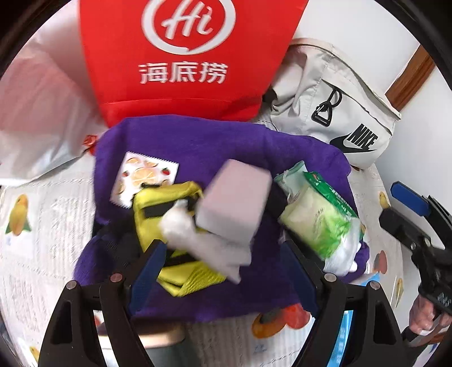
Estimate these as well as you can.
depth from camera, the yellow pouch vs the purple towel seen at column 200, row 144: closer
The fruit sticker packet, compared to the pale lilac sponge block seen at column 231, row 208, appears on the left side in the image.
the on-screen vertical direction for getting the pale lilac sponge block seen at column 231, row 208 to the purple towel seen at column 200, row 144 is up
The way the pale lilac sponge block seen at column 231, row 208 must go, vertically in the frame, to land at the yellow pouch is down.
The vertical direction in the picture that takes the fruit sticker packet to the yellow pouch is down.
